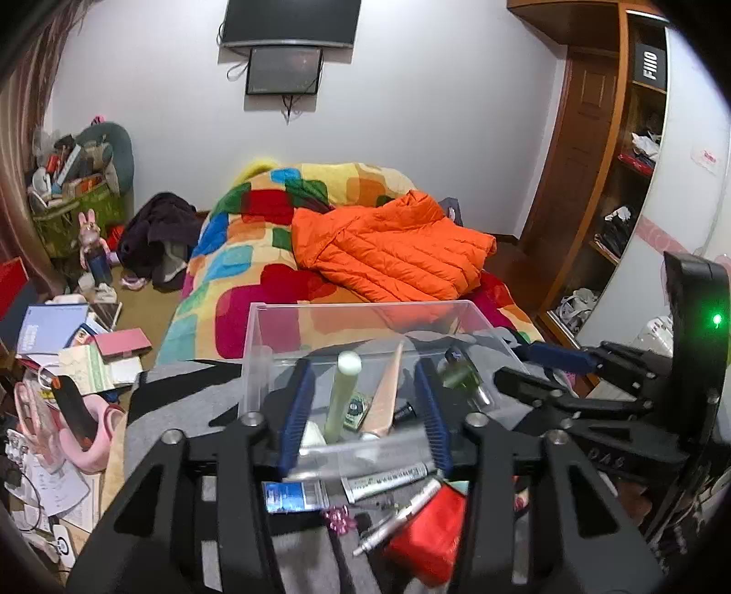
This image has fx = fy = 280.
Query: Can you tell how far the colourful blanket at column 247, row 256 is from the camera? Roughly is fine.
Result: About 63 centimeters
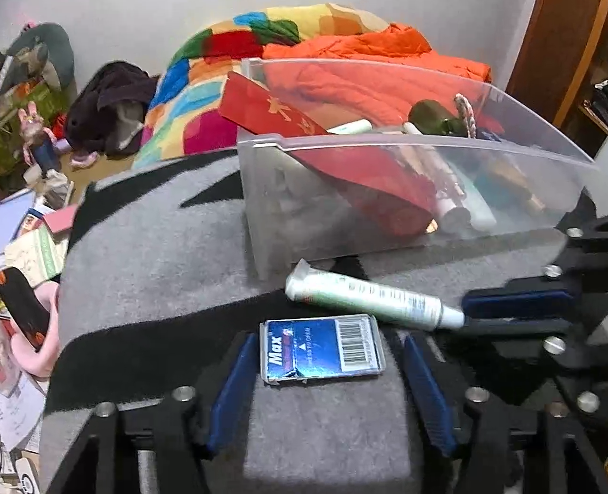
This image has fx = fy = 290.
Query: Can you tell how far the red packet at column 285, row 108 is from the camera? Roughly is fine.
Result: About 13 centimeters
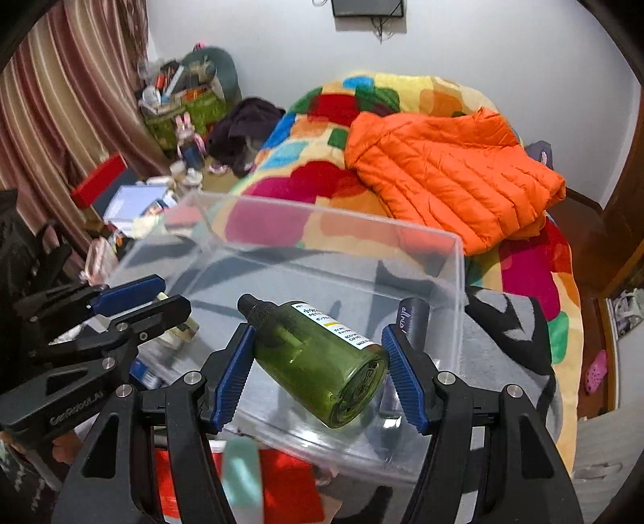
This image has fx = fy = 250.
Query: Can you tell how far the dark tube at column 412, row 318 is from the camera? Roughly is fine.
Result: About 17 centimeters
